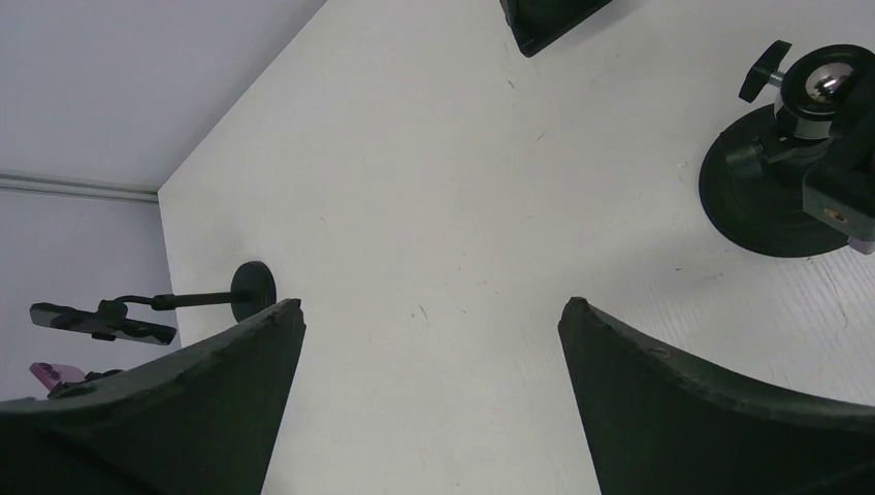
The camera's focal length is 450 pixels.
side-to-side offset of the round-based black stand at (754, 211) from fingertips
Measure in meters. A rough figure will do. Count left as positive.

-0.23

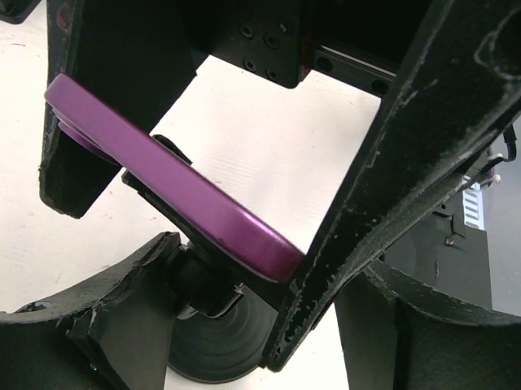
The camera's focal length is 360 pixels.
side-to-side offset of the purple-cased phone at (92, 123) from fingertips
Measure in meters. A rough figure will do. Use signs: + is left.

+0.03

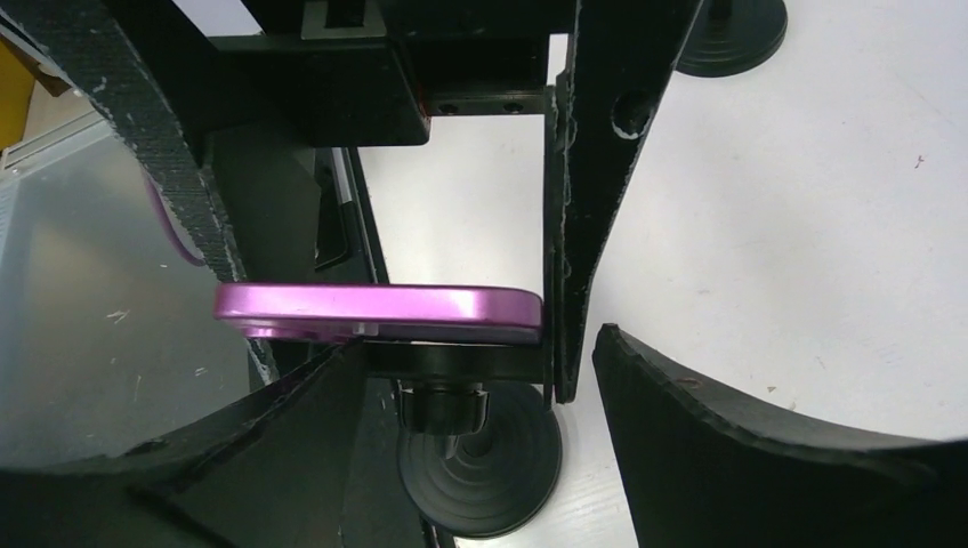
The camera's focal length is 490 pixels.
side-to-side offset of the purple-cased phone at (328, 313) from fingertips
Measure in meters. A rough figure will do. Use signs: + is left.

+0.03

